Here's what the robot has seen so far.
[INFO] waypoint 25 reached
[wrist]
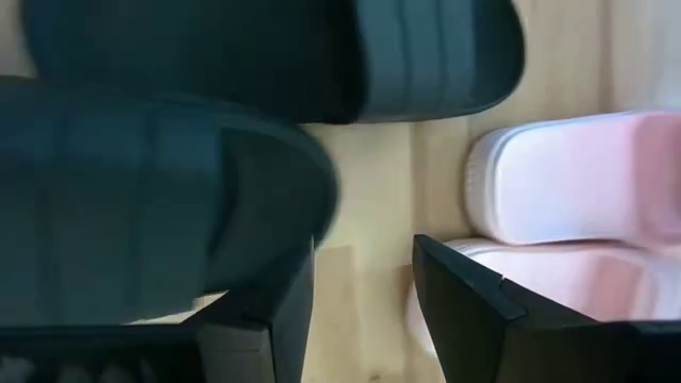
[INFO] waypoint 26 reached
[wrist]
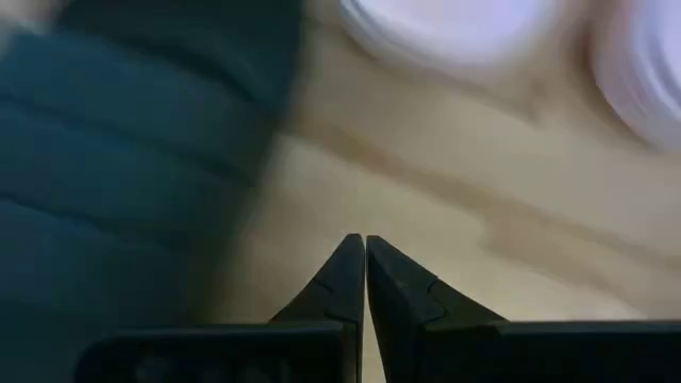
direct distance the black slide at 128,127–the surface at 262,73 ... 5.6 centimeters
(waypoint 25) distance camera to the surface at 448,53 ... 15.7 centimeters
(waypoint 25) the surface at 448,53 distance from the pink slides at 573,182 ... 14.2 centimeters
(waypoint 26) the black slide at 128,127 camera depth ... 13.3 centimeters
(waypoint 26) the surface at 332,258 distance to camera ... 8.8 centimeters
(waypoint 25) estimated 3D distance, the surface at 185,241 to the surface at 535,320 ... 11.7 centimeters
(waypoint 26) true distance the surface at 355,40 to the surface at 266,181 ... 6.9 centimeters
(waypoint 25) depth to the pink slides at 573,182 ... 23.1 centimeters
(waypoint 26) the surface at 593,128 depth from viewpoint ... 14.4 centimeters
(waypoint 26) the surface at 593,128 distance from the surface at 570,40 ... 3.7 centimeters
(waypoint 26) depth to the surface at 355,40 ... 14.1 centimeters
